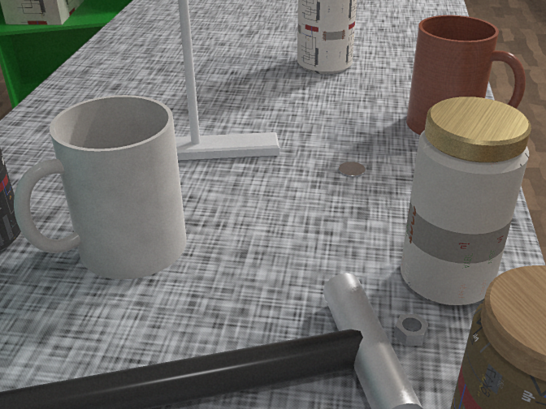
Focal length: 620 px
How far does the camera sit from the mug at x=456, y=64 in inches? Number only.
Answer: 23.0
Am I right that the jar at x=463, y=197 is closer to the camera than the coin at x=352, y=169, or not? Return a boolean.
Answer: True
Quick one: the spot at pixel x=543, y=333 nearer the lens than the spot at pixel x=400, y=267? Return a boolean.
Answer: True
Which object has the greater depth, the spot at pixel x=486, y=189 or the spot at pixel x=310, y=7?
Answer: spot at pixel x=310, y=7
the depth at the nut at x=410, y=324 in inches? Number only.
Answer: 16.5
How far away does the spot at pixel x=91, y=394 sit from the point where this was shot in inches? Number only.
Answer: 13.8
